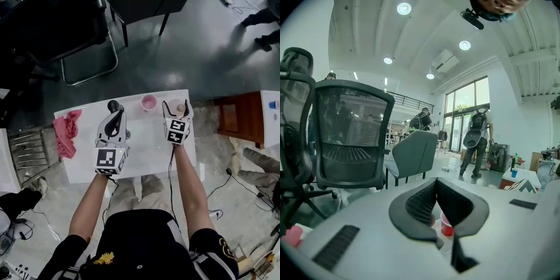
At what distance from the camera does the point at [454, 104] appear? Measure in feet. A rough figure will do. Number only. -> 16
At what distance from the camera does the point at [462, 91] appear? Measure in feet. A rough figure will do. Number only. -> 14
At what distance from the camera does the point at [449, 81] appear? Measure in feet. A rough figure will do. Number only. -> 14
At what distance from the camera does the point at [408, 173] appear? Measure in feet. A rough figure will do. Number only. -> 2
At what distance from the camera does the point at [400, 172] appear? Measure in feet. A rough figure will do. Number only. -> 2
